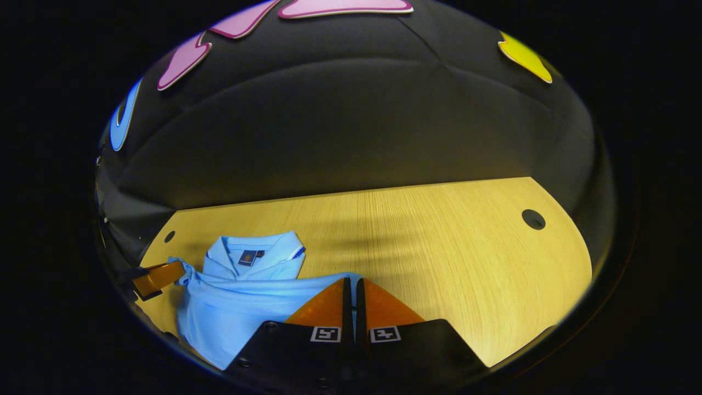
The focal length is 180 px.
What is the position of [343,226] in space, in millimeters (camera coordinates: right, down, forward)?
(-12, 41, 252)

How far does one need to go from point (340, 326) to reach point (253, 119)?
26.5cm

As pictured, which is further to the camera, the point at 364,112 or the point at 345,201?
the point at 345,201

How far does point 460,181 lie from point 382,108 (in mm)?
217

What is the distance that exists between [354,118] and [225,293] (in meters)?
0.307

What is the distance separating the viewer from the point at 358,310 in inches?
3.51

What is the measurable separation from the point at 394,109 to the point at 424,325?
238 millimetres

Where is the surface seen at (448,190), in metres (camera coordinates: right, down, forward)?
(0.173, -0.024, 0.278)

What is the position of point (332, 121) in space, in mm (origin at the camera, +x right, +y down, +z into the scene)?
(-24, -116, 202)

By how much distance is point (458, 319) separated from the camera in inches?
4.62

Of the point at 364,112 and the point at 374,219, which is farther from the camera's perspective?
the point at 374,219

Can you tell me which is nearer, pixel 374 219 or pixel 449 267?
pixel 449 267

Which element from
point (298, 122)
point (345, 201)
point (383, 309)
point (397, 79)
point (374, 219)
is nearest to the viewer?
point (383, 309)

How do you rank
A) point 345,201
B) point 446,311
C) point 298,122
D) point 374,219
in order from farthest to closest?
point 345,201 > point 374,219 > point 298,122 > point 446,311

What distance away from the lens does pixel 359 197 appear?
297mm

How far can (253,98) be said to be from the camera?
0.532 feet

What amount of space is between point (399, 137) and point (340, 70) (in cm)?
12.8

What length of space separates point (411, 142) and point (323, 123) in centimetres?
12.4

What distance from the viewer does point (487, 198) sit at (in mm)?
246

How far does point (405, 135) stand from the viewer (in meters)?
0.218

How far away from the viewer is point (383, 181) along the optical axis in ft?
0.957

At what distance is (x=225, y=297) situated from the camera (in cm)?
14.8

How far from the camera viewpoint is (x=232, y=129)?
19.4 cm
